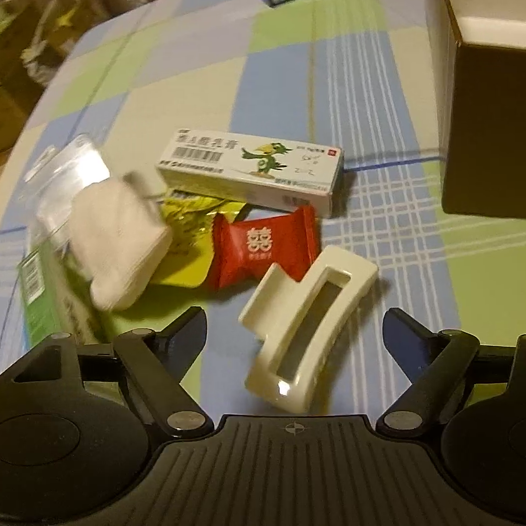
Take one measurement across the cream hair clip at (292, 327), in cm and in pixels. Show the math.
True size ≈ 8.7 cm
Endpoints: (256, 395), (336, 246)
Size in pixels = √((336 − 256)² + (395 − 246)²) = 169 px
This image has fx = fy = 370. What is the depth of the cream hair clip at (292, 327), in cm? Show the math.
Depth = focal length × true size ÷ size in pixels = 370 × 8.7 ÷ 169 = 19.0 cm
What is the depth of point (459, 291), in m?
0.18
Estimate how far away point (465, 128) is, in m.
0.15
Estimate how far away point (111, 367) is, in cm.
7.9
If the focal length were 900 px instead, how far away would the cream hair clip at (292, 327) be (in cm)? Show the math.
Depth = focal length × true size ÷ size in pixels = 900 × 8.7 ÷ 169 = 46.3 cm
